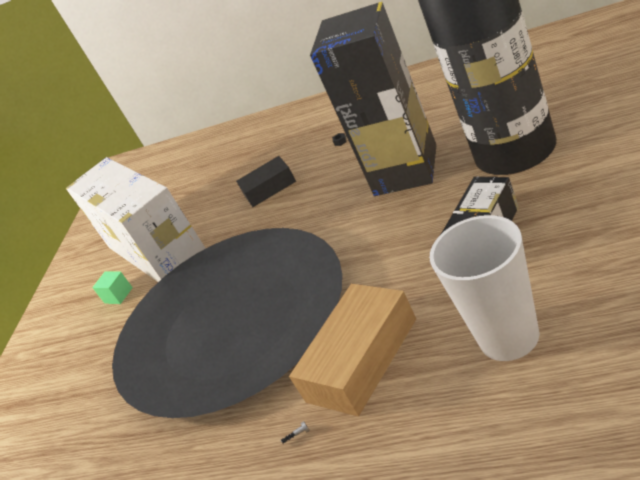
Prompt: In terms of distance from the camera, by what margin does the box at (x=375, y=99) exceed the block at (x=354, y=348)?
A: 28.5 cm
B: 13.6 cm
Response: B: 13.6 cm

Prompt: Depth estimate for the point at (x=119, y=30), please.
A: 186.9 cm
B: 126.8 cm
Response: B: 126.8 cm

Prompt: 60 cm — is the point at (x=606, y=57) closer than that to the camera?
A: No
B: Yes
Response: A: No

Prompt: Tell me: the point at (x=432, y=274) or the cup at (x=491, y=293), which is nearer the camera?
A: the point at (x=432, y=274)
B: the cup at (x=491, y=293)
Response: B: the cup at (x=491, y=293)

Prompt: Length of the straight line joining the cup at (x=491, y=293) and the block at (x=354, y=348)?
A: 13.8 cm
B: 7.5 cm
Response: A: 13.8 cm

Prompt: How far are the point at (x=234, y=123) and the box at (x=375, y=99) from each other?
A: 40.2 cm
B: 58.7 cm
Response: A: 40.2 cm

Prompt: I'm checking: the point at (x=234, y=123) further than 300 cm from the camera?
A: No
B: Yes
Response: A: No

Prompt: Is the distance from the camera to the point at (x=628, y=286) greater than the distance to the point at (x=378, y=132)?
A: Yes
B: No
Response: B: No

